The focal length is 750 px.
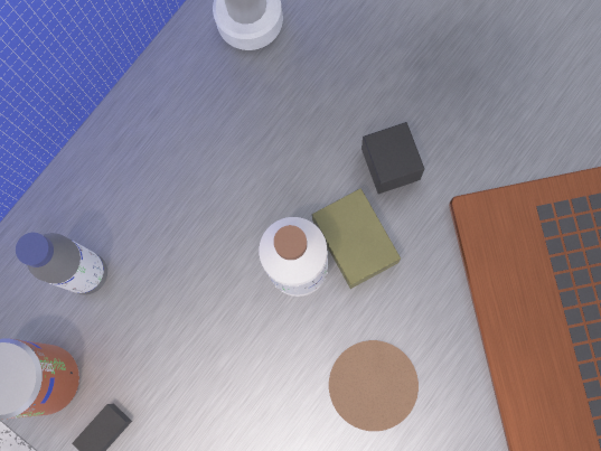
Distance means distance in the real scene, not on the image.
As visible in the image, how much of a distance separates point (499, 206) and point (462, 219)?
0.042m

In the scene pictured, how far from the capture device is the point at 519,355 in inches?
30.10

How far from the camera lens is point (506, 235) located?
2.598ft

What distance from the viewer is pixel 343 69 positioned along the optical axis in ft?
2.799

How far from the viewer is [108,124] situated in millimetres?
853

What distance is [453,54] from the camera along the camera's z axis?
33.49 inches

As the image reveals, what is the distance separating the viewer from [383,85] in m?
0.847

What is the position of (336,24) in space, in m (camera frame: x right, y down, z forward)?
(0.041, -0.231, 0.865)

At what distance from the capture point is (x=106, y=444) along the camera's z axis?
758 millimetres

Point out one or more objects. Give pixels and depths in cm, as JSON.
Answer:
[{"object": "block", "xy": [102, 432], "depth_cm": 75.7}, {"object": "bottle", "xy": [294, 255], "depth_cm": 66.6}]

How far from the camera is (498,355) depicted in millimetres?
766

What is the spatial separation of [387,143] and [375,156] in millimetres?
19

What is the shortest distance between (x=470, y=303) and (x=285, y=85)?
31.8 centimetres

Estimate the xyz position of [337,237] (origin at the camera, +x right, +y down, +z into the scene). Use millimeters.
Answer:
(39, 13, 778)
